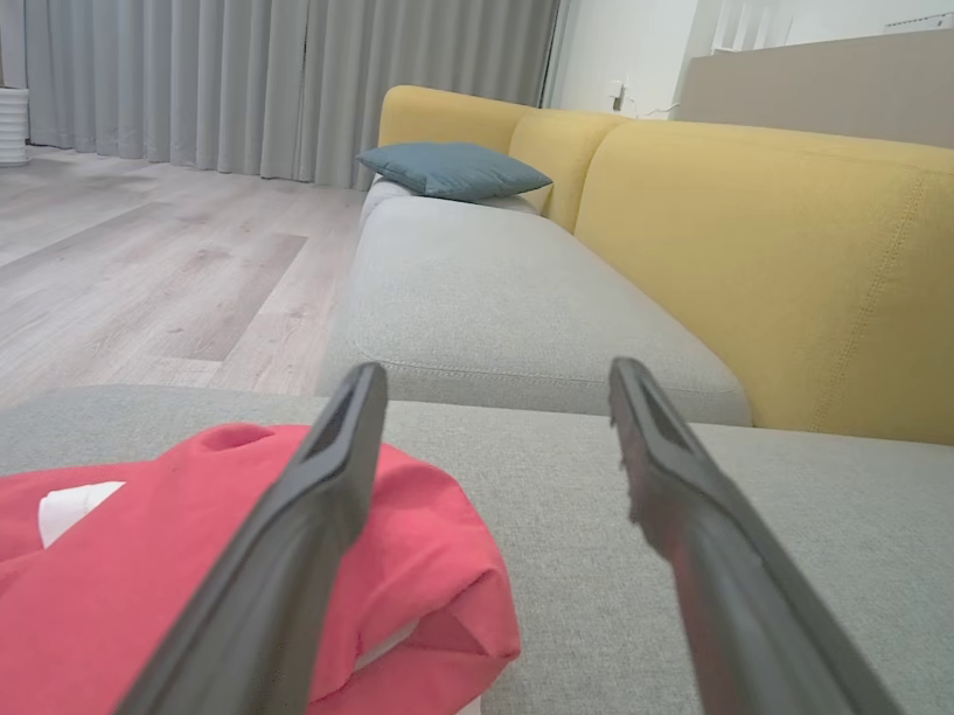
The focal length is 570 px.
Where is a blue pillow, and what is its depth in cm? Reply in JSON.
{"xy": [453, 169], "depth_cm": 172.5}
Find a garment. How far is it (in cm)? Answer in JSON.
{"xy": [98, 573], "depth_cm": 19.8}
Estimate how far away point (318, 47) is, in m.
3.37
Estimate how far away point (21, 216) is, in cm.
198.9
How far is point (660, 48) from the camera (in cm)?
198.5
